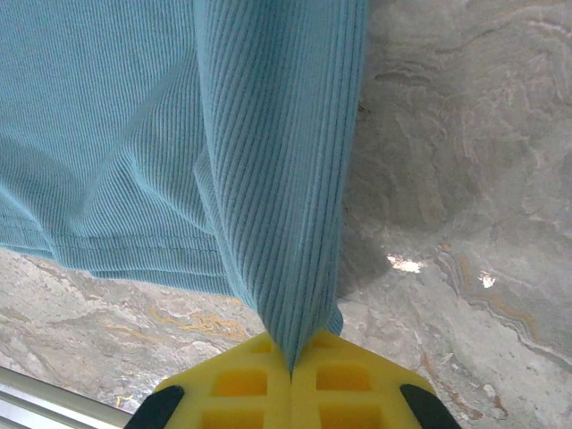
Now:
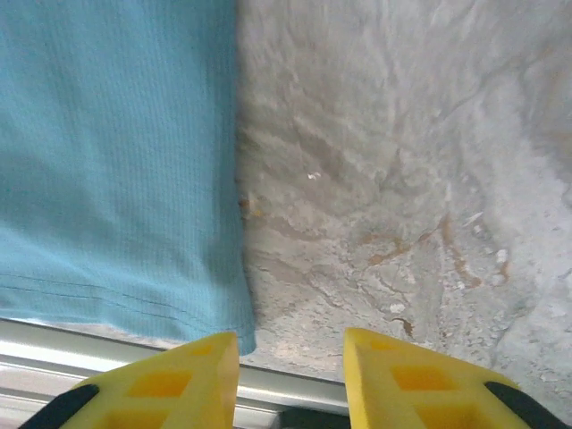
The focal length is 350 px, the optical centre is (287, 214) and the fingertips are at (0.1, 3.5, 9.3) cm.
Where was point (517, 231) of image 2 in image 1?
[493, 368]
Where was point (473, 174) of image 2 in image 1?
[432, 324]
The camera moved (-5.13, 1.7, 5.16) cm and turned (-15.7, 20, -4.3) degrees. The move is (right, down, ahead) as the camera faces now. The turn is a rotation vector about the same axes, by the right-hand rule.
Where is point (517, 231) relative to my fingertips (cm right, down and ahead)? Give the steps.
In image 1: (493, 368)
Lens distortion: small
Corrected for the turn = (493, 368) rotated by (15.7, -20, 4.3) degrees = (336, 260)
Shift in x = 336 - 517 = -181 px
Pixels from centre = 336 - 287 = 49 px
Depth = (focal length * move right - pixels from centre * move ahead) / shift = (350 * (-5.13) - 49 * 5.16) / (-181) = (-1795.5 - 252.84) / (-181) = -2048.34 / (-181) = 11.3 cm
Right of the camera = (x - centre x) * depth / focal length = (517 - 287) * 11.3 / 350 = 7.4 cm
Down from the camera = (y - centre y) * depth / focal length = (231 - 214) * 11.3 / 350 = 0.5 cm
From the fingertips = (right, down, depth) - fingertips = (7.4, 0.5, 11.3) - (0.1, 3.5, 9.3) = (7.3, -3.0, 2.0) cm
If I closed now, would that point be between the fingertips? no
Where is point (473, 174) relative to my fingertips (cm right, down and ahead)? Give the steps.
In image 1: (432, 324)
Lens distortion: small
Corrected for the turn = (432, 324) rotated by (15.7, -20, 4.3) degrees = (294, 225)
Shift in x = 294 - 473 = -179 px
Pixels from centre = 294 - 287 = 7 px
Depth = (focal length * move right - pixels from centre * move ahead) / shift = (350 * (-5.13) - 7 * 5.16) / (-179) = (-1795.5 - 36.12) / (-179) = -1831.62 / (-179) = 10.2 cm
Right of the camera = (x - centre x) * depth / focal length = (473 - 287) * 10.2 / 350 = 5.4 cm
Down from the camera = (y - centre y) * depth / focal length = (174 - 214) * 10.2 / 350 = -1.2 cm
From the fingertips = (right, down, depth) - fingertips = (5.4, -1.2, 10.2) - (0.1, 3.5, 9.3) = (5.3, -4.7, 0.9) cm
If I closed now, would that point be between the fingertips? no
